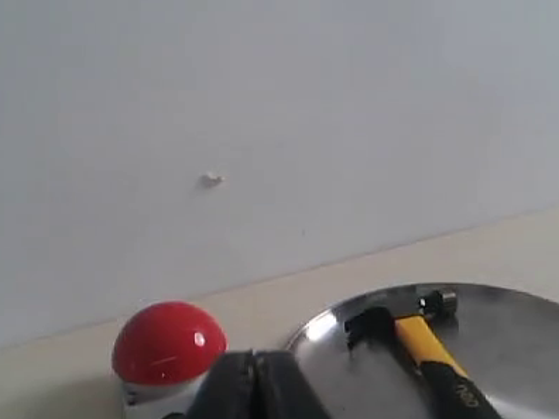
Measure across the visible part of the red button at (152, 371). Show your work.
Actual size: about 10.1 cm
Endpoints: (124, 414), (196, 306)
Apparent size = sqrt((196 - 124)^2 + (414 - 306)^2) = 130 px
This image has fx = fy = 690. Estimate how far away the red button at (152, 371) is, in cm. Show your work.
Distance = focal length * actual size / apparent size = 690 * 10.1 / 130 = 53.6 cm
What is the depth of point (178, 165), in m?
0.707
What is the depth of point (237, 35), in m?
0.673
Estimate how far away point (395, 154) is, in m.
0.770
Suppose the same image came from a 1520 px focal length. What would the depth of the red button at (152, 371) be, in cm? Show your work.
Distance = focal length * actual size / apparent size = 1520 * 10.1 / 130 = 118.1 cm
